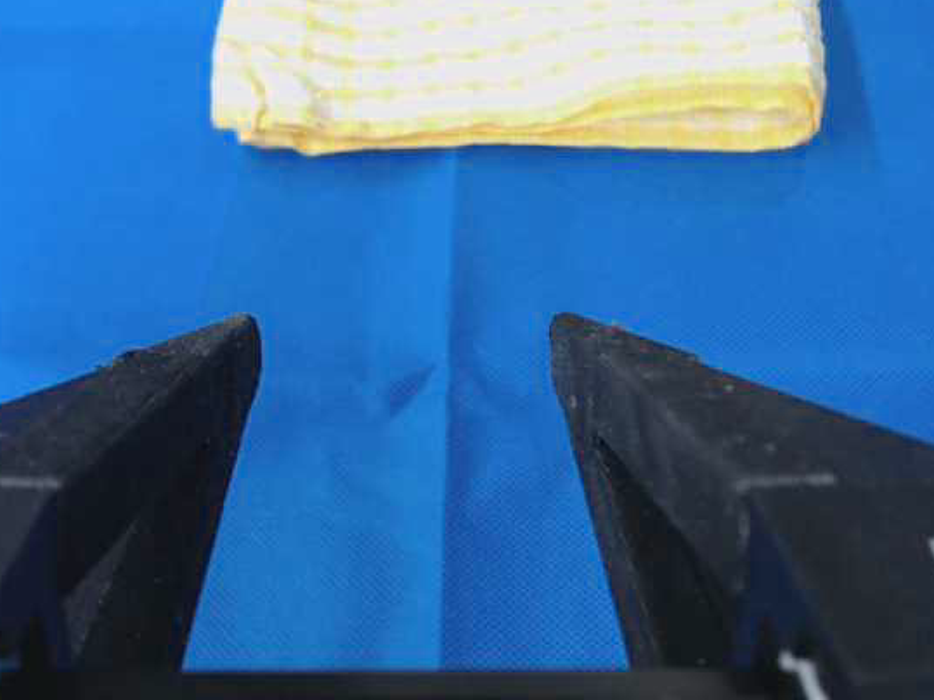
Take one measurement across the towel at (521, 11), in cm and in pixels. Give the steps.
Actual size ≈ 17.9 cm
Endpoints: (222, 11), (817, 11)
Apparent size = 817 − 222 = 595 px
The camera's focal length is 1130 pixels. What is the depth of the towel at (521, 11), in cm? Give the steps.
Depth = focal length × actual size / apparent size = 1130 × 17.9 / 595 = 34.0 cm
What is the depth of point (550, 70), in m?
0.328
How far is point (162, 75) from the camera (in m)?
0.373
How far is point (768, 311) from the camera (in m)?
0.286
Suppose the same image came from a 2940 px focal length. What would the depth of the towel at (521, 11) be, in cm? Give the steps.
Depth = focal length × actual size / apparent size = 2940 × 17.9 / 595 = 88.4 cm
